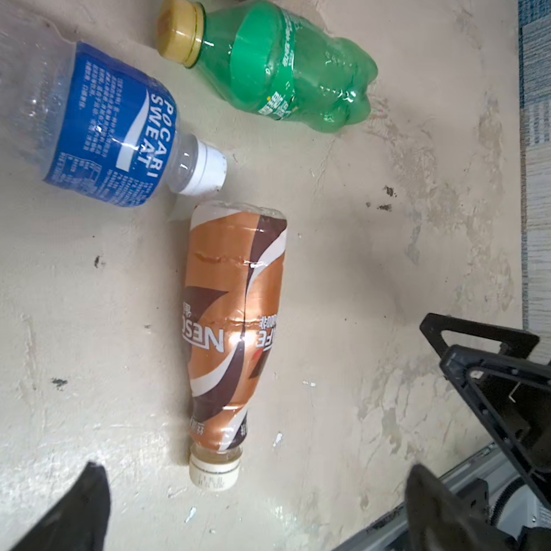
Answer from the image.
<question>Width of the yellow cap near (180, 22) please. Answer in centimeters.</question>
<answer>3 centimeters</answer>
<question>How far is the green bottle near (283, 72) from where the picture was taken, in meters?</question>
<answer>0.22 meters</answer>
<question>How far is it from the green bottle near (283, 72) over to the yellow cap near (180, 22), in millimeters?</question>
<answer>63 millimeters</answer>
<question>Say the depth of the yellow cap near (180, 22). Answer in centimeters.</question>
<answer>20 centimeters</answer>
